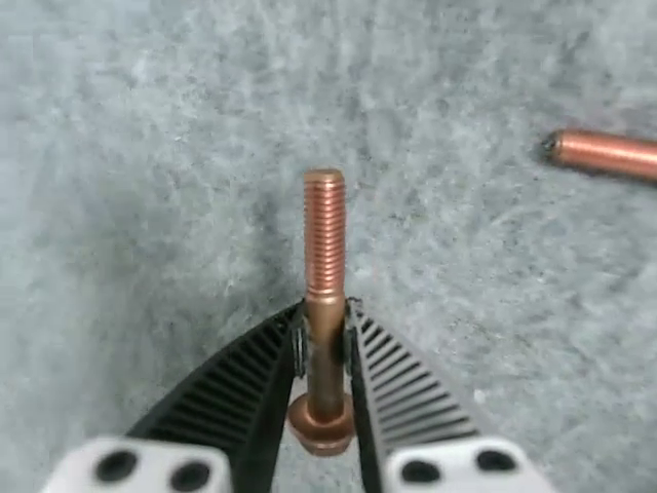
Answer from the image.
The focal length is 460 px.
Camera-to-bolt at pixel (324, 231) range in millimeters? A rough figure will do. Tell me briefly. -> Roughly 115 millimeters.
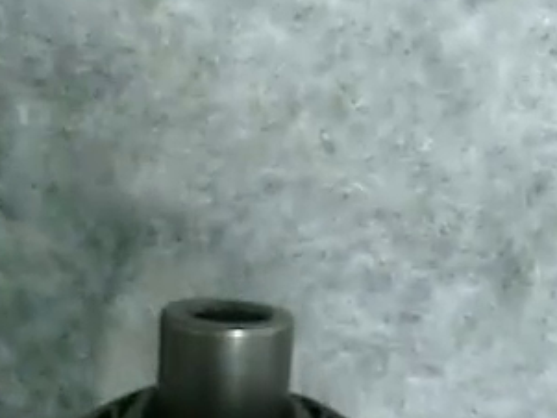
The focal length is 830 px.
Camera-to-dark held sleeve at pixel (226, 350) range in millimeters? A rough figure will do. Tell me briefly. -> Roughly 112 millimeters.
